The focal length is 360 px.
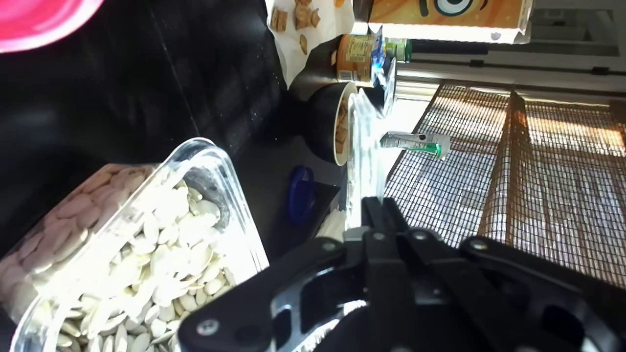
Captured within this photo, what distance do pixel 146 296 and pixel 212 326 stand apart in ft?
0.523

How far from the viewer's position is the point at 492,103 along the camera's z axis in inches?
99.87

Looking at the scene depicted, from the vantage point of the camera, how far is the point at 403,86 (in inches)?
111.45

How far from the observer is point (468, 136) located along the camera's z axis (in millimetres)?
2309

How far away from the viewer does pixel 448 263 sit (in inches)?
4.07

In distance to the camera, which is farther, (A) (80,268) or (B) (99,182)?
(B) (99,182)

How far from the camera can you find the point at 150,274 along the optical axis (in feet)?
0.701

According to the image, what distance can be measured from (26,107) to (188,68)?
118 mm

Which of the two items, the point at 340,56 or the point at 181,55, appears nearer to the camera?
the point at 181,55

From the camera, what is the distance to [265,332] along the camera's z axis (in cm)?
8.6

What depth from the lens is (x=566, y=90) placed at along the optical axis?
8.481 ft

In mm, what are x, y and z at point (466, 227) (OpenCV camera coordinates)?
(806, 263, 1924)

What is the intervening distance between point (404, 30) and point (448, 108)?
1953 millimetres

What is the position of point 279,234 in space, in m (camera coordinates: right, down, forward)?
(-0.051, 0.080, 0.514)

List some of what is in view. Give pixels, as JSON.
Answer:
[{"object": "clear plastic container", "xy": [236, 201]}, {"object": "clear lid", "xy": [363, 141]}]

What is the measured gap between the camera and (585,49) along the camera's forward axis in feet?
9.344

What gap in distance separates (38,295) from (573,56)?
3485 mm

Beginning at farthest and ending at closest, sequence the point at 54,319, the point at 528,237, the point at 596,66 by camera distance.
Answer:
1. the point at 596,66
2. the point at 528,237
3. the point at 54,319
